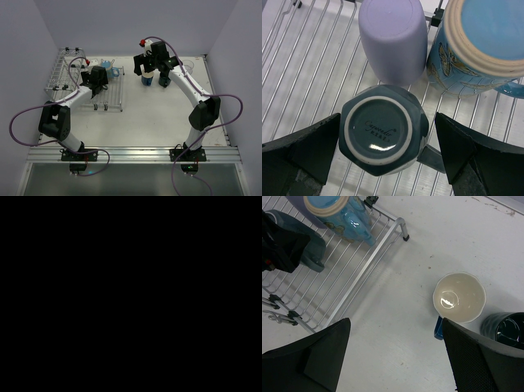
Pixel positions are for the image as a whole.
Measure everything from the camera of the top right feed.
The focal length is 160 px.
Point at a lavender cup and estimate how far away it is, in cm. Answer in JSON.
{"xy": [393, 38], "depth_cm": 12.3}
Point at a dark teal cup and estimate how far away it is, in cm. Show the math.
Pixel: (380, 135)
Edge pixels: (383, 84), (383, 175)
Span in pixels = 175 − 84 = 91 px
Real span ≈ 6.3 cm
Distance from the camera = focal length × real span / span in pixels = 160 × 6.3 / 91 = 11.1 cm
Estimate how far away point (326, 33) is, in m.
0.293
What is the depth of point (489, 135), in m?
0.247
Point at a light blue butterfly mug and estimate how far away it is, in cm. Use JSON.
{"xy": [479, 45], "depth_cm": 10.7}
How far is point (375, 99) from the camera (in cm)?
11.0
